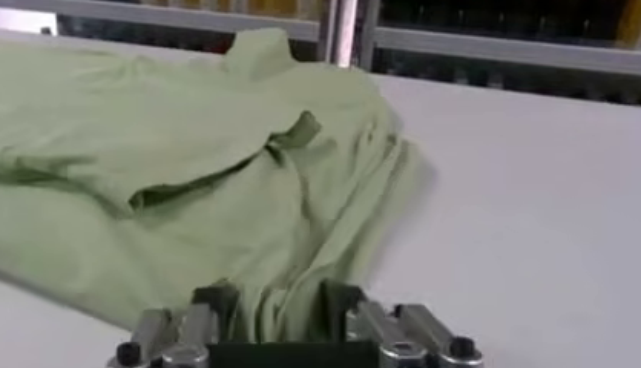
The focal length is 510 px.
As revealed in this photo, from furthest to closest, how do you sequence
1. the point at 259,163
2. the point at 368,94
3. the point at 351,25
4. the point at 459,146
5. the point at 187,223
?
the point at 351,25 → the point at 368,94 → the point at 459,146 → the point at 259,163 → the point at 187,223

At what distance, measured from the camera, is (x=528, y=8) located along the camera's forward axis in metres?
0.962

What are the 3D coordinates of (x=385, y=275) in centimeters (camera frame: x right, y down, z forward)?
(3.4, 4.8, 27.3)

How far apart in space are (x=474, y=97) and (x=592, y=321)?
28.4 centimetres

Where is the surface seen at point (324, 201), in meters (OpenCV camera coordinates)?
(0.002, 0.011, 0.318)

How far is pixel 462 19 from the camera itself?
99.7cm

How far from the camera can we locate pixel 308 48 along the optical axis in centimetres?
123.1

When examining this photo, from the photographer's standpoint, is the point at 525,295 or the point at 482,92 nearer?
the point at 525,295

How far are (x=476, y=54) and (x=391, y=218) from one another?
0.761 m

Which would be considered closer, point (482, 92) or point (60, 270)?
point (60, 270)

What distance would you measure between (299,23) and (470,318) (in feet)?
2.837

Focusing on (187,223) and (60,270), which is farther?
(187,223)

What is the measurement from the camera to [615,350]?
243 millimetres

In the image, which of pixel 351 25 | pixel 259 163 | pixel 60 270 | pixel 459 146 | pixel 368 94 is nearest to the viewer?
pixel 60 270

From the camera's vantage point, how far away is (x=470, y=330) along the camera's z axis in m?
0.245

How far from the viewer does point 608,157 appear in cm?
40.9

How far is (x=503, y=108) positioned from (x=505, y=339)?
0.288 meters

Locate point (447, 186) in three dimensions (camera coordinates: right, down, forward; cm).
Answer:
(8.5, 0.2, 35.7)

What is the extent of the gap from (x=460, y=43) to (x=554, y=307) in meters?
0.804

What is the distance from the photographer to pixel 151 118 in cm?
38.7

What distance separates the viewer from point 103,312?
0.242 m

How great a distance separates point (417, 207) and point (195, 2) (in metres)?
0.909

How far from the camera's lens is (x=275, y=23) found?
103.3cm
